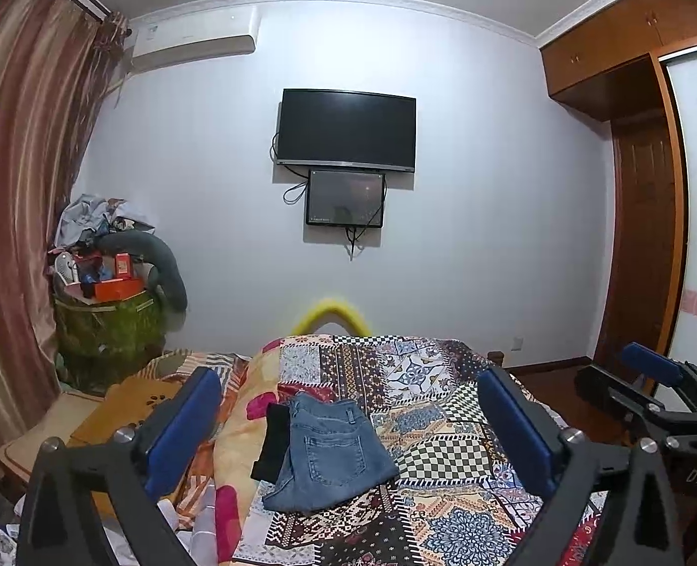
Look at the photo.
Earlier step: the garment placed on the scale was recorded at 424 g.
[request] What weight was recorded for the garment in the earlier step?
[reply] 424 g
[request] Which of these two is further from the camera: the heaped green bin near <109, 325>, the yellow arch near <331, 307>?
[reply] the yellow arch
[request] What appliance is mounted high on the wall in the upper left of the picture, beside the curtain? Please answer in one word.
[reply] Conditioner
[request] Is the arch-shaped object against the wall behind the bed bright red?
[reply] No, it is yellow.
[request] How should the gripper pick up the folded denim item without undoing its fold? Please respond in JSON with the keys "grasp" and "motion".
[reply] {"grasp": "grip through all folded layers at a thick edge", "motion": "lift slowly and keep it level"}
